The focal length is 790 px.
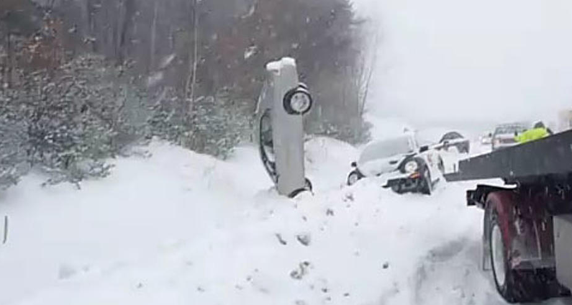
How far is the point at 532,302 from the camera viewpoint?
19.5 feet

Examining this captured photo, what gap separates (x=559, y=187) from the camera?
17.4ft

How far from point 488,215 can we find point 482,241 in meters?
0.83

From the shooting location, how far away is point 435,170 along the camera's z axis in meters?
15.5

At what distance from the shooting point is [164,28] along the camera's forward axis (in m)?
25.6

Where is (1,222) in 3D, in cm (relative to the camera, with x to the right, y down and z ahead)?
(-374, 91, 1045)

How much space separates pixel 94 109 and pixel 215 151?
6.07 m

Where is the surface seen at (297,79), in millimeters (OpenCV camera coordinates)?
(183, -1202, 13029)

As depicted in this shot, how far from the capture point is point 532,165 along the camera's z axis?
181 inches

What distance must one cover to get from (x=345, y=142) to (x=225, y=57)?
33.9ft

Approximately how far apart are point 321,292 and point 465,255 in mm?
1911

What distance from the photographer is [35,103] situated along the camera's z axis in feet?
42.0

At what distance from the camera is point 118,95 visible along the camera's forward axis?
1768 centimetres

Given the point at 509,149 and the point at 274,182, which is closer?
the point at 509,149

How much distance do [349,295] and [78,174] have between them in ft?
25.8

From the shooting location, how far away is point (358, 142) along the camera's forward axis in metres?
37.0

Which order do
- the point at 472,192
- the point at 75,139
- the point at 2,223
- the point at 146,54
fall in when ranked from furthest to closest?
1. the point at 146,54
2. the point at 75,139
3. the point at 2,223
4. the point at 472,192

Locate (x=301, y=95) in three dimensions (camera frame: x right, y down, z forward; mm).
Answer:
(248, -912, 12678)

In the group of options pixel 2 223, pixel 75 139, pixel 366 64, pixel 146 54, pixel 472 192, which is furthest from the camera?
pixel 366 64

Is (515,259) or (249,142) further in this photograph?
(249,142)

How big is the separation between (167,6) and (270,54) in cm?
384

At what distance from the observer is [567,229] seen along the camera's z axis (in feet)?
15.9

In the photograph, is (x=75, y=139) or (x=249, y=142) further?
(x=249, y=142)
